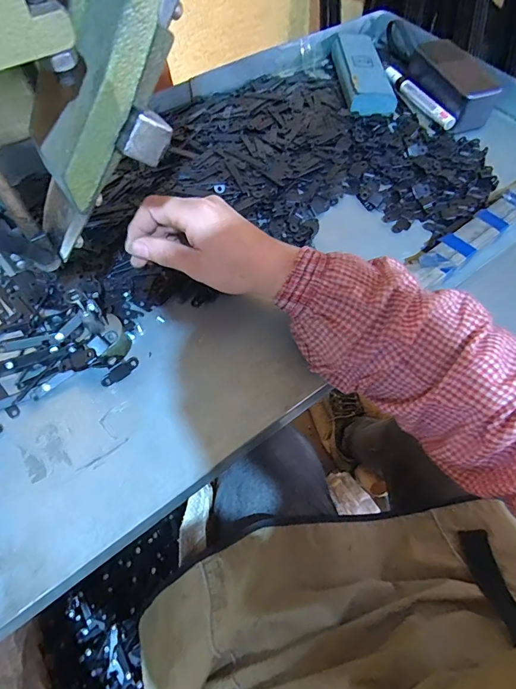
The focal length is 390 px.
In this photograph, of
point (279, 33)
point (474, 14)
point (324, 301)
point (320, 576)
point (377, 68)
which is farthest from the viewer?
point (279, 33)

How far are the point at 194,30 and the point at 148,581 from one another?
141.8cm

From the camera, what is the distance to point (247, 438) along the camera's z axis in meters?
0.315

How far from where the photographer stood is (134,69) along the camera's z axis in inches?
6.60

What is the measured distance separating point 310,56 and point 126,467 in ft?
1.946

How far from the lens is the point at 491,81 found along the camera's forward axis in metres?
0.489

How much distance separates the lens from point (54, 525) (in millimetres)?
279

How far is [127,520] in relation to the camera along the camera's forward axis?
0.910 feet

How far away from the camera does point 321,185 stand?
443 millimetres

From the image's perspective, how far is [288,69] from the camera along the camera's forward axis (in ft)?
1.818

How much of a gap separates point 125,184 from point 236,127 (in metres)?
0.155

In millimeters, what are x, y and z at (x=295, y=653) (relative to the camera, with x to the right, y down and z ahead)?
(36, 297, 375)

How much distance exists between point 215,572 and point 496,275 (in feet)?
5.218

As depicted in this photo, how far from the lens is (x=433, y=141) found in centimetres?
48.1

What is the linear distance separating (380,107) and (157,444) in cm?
48.5

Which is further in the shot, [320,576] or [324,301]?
[320,576]

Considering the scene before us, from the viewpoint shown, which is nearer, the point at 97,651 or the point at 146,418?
the point at 146,418

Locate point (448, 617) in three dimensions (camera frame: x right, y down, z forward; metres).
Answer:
(0.187, 0.268, 0.384)

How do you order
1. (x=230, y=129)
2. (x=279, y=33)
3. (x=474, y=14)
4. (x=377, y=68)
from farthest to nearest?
(x=279, y=33)
(x=474, y=14)
(x=377, y=68)
(x=230, y=129)

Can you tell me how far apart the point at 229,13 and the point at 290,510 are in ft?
4.594

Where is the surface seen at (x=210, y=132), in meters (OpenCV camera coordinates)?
(-0.057, -0.253, 0.467)

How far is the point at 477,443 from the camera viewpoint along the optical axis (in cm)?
28.9

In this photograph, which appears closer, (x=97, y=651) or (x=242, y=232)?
(x=242, y=232)
